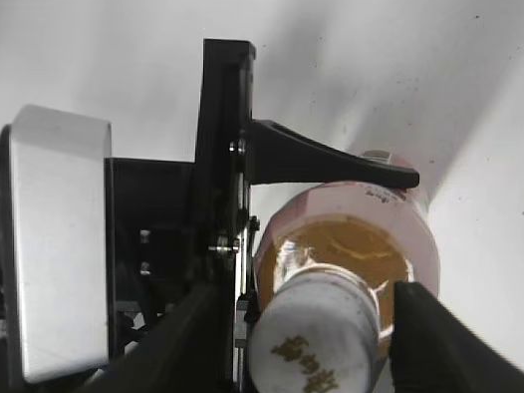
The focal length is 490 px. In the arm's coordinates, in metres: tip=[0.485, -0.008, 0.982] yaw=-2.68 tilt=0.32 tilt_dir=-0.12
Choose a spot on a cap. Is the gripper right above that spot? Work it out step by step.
Cap: at (314, 356)
Going straight down, the gripper lands at: (306, 319)
Offset right in the image ≈ 0.006 m
Offset up in the image ≈ -0.002 m
Image right, in the arm's axes = (cos(yaw), sin(yaw)) = (cos(-2.68), sin(-2.68)) = (-0.895, -0.445)
Image up, in the arm's axes = (-sin(yaw), cos(yaw)) = (0.445, -0.895)
Move = offset right * image right + offset up * image up = 0.006 * (-0.895, -0.445) + (-0.002) * (0.445, -0.895) = (-0.006, -0.001) m
Target = tip + move = (0.485, -0.008) + (-0.006, -0.001) = (0.479, -0.009) m
Length of the move = sqrt((-0.006)^2 + (-0.001)^2) = 0.006 m
Lined up (within 0.02 m)? 0.006 < 0.02, so yes
